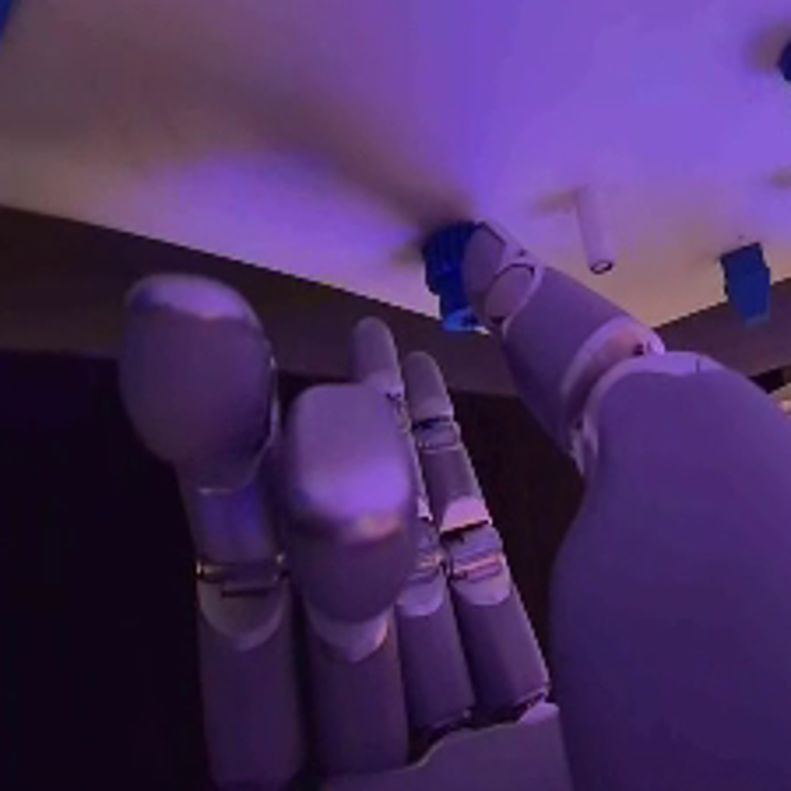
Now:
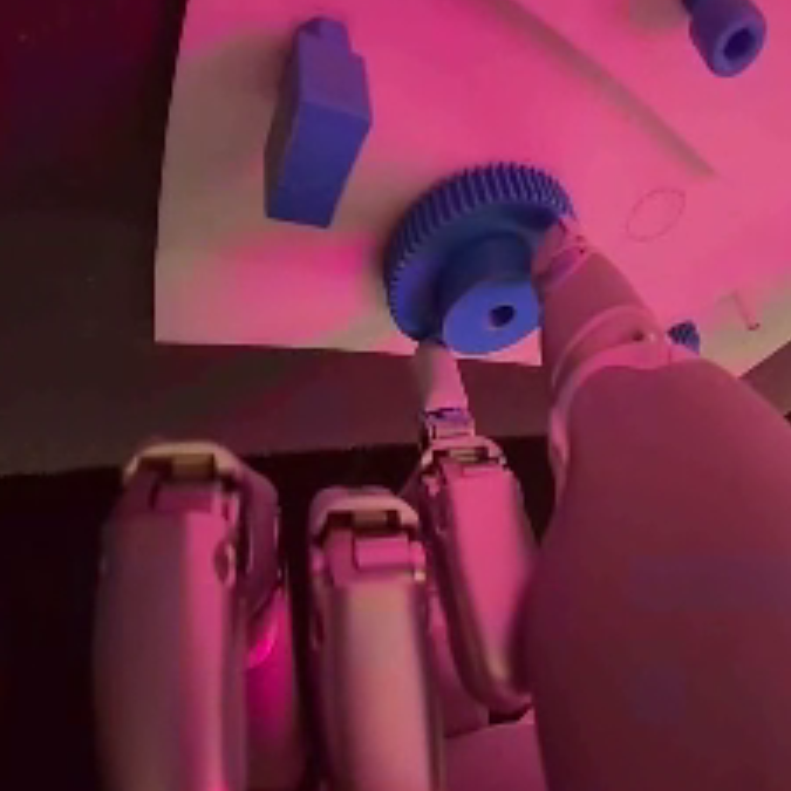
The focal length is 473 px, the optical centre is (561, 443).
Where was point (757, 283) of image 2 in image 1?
[623, 185]
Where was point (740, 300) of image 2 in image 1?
[582, 206]
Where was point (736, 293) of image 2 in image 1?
[577, 190]
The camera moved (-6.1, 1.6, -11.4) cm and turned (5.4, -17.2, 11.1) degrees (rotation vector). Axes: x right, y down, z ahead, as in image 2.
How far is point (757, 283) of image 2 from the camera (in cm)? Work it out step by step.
In image 1: (623, 185)
Lens distortion: too large to triangulate
Depth: about 23.5 cm
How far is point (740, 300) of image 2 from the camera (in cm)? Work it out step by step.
In image 1: (582, 206)
Lens distortion: too large to triangulate
Depth: about 23.6 cm
